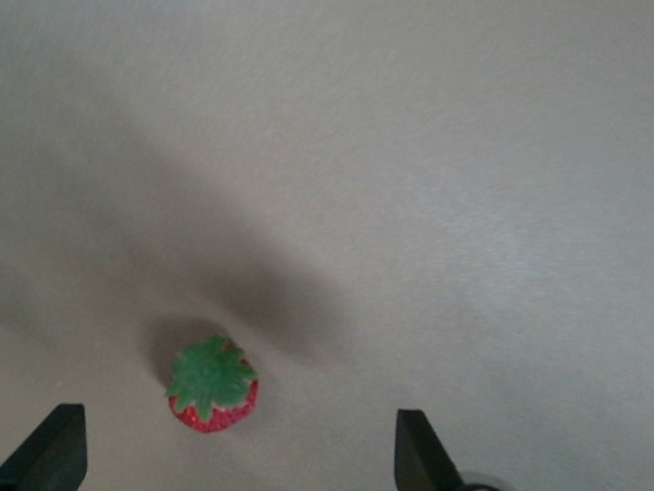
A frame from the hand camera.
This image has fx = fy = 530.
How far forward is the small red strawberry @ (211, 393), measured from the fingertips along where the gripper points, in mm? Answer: 18 millimetres.
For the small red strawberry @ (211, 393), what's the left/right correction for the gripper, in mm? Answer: Left 12 millimetres.
